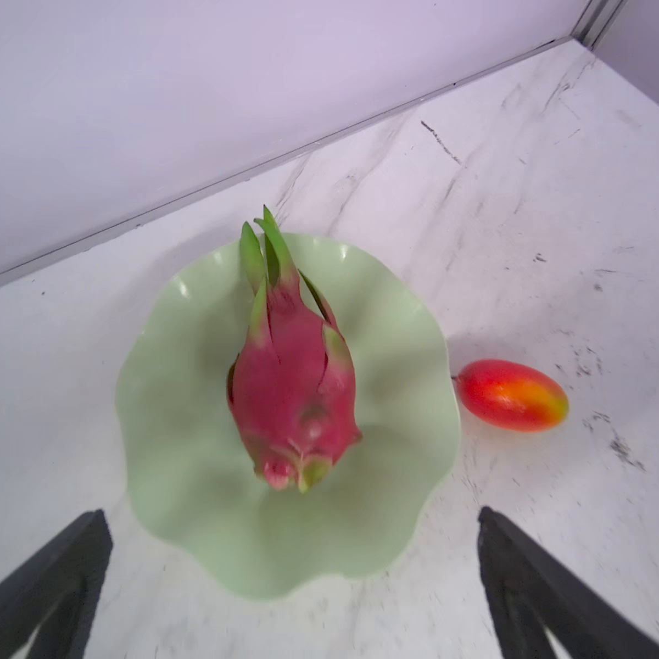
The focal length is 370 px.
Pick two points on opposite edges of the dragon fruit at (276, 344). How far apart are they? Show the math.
True size ≈ 16.6 cm
Edges: (239, 245), (325, 476)
Size in the image = √((325 - 239)² + (476 - 245)²) = 246 px
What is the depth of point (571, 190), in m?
0.397
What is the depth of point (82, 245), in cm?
37.0
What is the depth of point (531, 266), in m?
0.359
